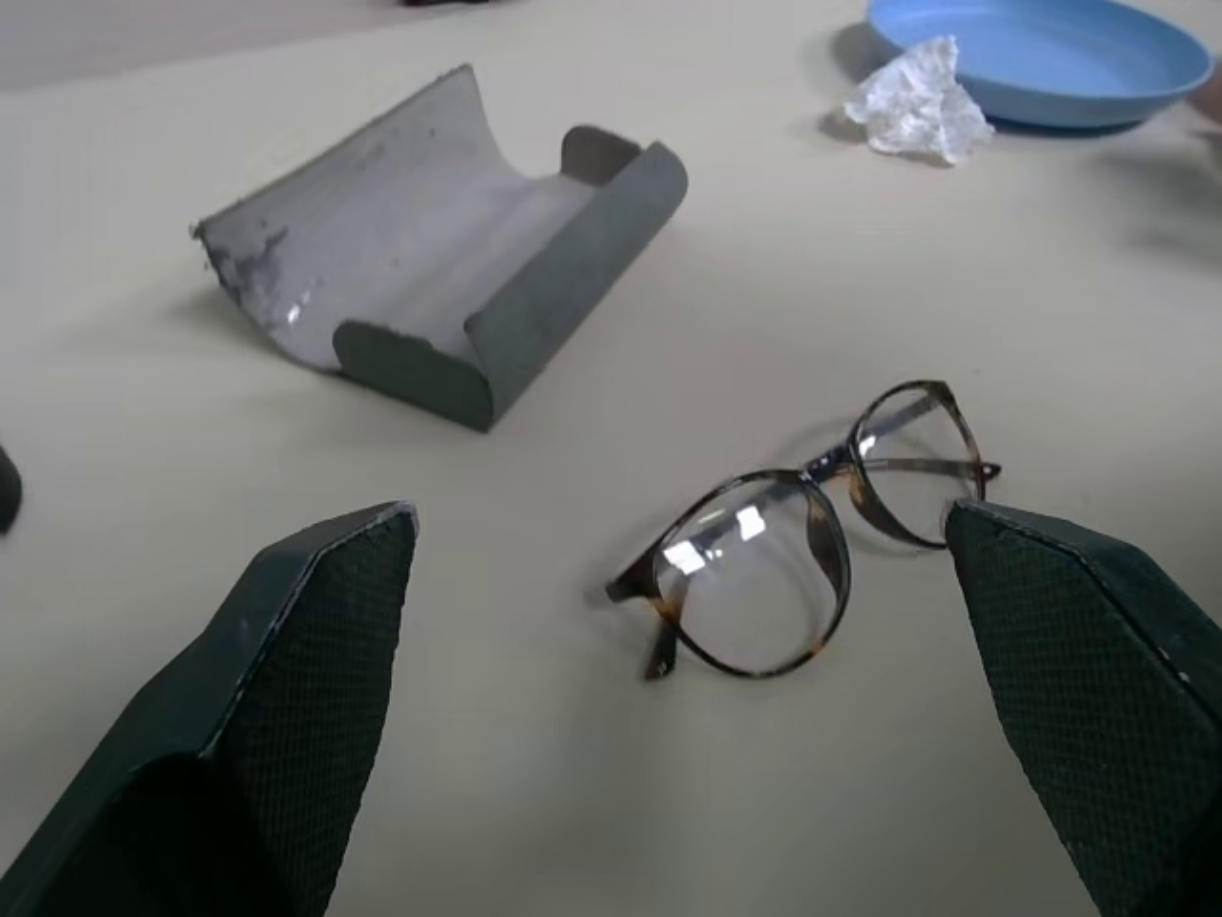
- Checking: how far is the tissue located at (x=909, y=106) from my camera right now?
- 371 millimeters
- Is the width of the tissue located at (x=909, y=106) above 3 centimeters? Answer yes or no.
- yes
